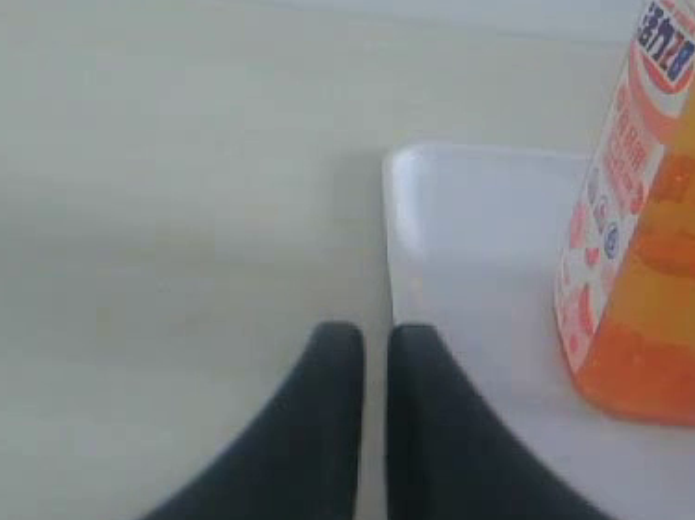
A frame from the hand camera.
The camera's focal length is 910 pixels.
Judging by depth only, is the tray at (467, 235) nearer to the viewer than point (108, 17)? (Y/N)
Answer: Y
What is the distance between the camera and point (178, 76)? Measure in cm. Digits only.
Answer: 55.6
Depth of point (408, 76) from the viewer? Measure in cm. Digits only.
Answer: 58.9
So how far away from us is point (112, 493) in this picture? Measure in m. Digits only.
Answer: 0.322
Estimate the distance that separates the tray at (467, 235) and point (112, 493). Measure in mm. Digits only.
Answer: 213
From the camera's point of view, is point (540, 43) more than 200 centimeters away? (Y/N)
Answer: N
